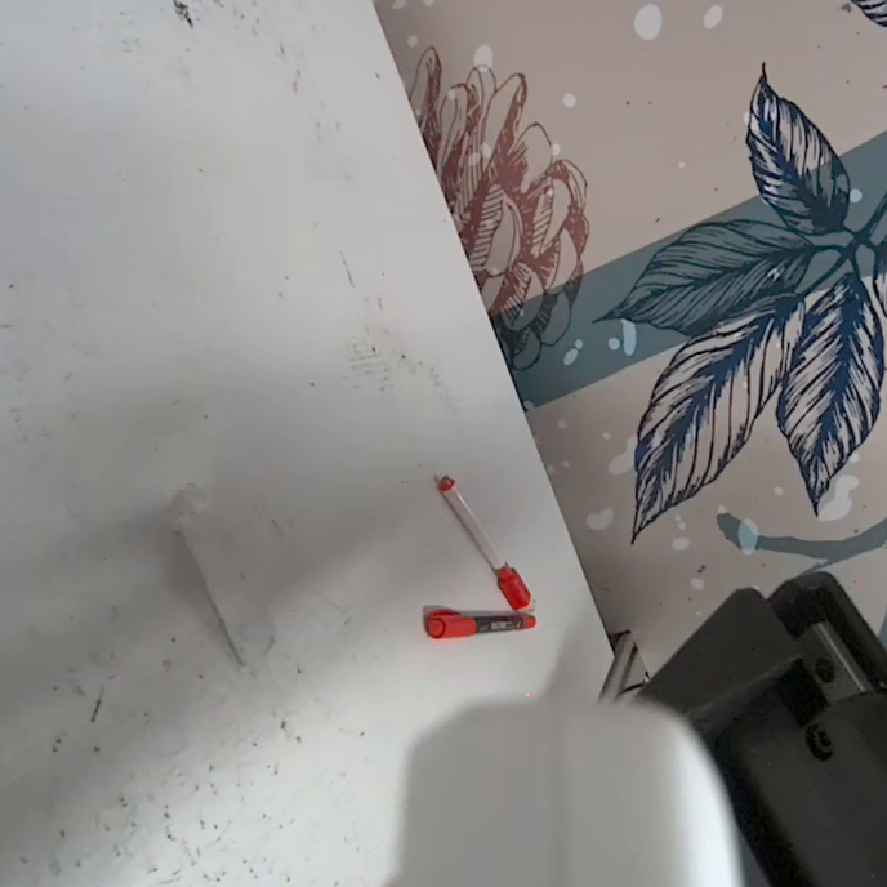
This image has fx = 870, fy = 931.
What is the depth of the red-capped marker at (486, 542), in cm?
57.3
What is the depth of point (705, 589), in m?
0.79
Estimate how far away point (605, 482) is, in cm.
79.7
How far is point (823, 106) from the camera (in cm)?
67.4
